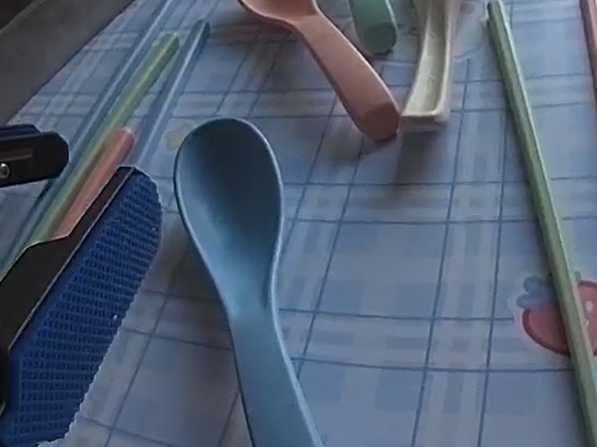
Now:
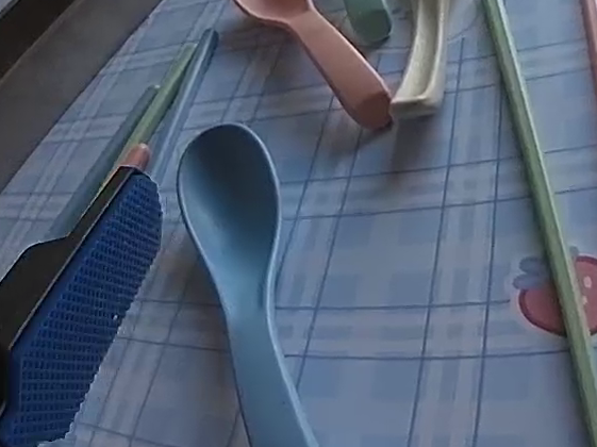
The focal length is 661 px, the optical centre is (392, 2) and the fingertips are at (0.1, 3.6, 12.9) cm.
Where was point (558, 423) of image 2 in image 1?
[560, 437]
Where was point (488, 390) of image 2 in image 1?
[492, 403]
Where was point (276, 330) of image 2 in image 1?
[281, 332]
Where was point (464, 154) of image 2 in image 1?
[469, 173]
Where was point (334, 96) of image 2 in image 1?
[339, 102]
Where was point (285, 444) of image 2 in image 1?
out of view
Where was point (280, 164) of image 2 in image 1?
[283, 165]
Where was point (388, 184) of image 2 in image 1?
[393, 195]
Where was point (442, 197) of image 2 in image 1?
[447, 212]
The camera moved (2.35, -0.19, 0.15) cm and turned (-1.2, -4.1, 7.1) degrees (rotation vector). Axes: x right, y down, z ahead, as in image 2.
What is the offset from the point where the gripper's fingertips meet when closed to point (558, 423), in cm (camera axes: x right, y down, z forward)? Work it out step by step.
Match in image 1: (560, 437)
Lens distortion: too large to triangulate
Depth ≈ 12.6 cm
Right of the camera ≈ 3.8 cm
Down from the camera ≈ 9.7 cm
Offset = (right, down, depth) - fingertips = (3.8, 9.7, 12.6) - (0.1, 3.6, 12.9) = (3.7, 6.1, -0.3) cm
Between the fingers? no
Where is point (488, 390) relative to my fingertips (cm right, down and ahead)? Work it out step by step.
Match in image 1: (492, 403)
Lens distortion: too large to triangulate
Depth ≈ 13.9 cm
Right of the camera ≈ 2.3 cm
Down from the camera ≈ 9.4 cm
Offset = (right, down, depth) - fingertips = (2.3, 9.4, 13.9) - (0.1, 3.6, 12.9) = (2.2, 5.8, 1.0) cm
Between the fingers? no
